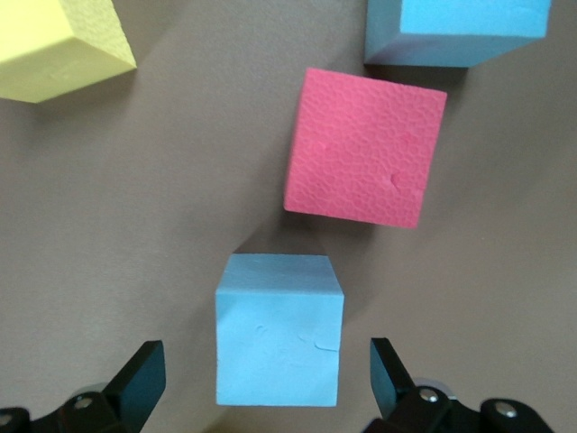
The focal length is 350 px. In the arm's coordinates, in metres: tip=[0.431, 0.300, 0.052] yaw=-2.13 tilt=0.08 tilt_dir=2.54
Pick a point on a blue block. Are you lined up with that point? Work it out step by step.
Blue block: at (279, 329)
Where the gripper would land: (267, 344)
Gap right in the image ≈ 0.005 m
Gap up in the image ≈ 0.007 m
Image right, in the arm's axes = (cos(yaw), sin(yaw)) = (cos(-2.13), sin(-2.13)) = (-0.531, -0.848)
Image up, in the arm's axes = (-sin(yaw), cos(yaw)) = (0.848, -0.531)
Move = gap right × image right + gap up × image up = 0.005 × (-0.531, -0.848) + 0.007 × (0.848, -0.531) = (0.003, -0.008) m
Target = tip + move = (0.431, 0.300) + (0.003, -0.008) = (0.434, 0.292) m
Length of the move = √(0.003² + (-0.008)²) = 0.009 m
Lined up (within 0.02 m)? 0.009 < 0.02, so yes
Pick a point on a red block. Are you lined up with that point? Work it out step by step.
Red block: at (365, 147)
Where the gripper would land: (267, 344)
Gap right in the image ≈ 0.044 m
Gap up in the image ≈ 0.090 m
Image right, in the arm's axes = (cos(yaw), sin(yaw)) = (cos(-2.13), sin(-2.13)) = (-0.531, -0.848)
Image up, in the arm's axes = (-sin(yaw), cos(yaw)) = (0.848, -0.531)
Move = gap right × image right + gap up × image up = 0.044 × (-0.531, -0.848) + 0.090 × (0.848, -0.531) = (0.053, -0.085) m
Target = tip + move = (0.431, 0.300) + (0.053, -0.085) = (0.484, 0.215) m
Length of the move = √(0.053² + (-0.085)²) = 0.100 m
Lined up (within 0.02 m)? 0.100 ≥ 0.02, so no
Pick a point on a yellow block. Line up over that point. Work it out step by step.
Yellow block: at (59, 44)
Where the gripper would land: (267, 344)
Gap right in the image ≈ -0.079 m
Gap up in the image ≈ 0.132 m
Image right, in the arm's axes = (cos(yaw), sin(yaw)) = (cos(-2.13), sin(-2.13)) = (-0.531, -0.848)
Image up, in the arm's axes = (-sin(yaw), cos(yaw)) = (0.848, -0.531)
Move = gap right × image right + gap up × image up = -0.079 × (-0.531, -0.848) + 0.132 × (0.848, -0.531) = (0.154, -0.003) m
Target = tip + move = (0.431, 0.300) + (0.154, -0.003) = (0.585, 0.297) m
Length of the move = √(0.154² + (-0.003)²) = 0.154 m
Lined up already (within 0.02 m)? 0.154 ≥ 0.02, so no
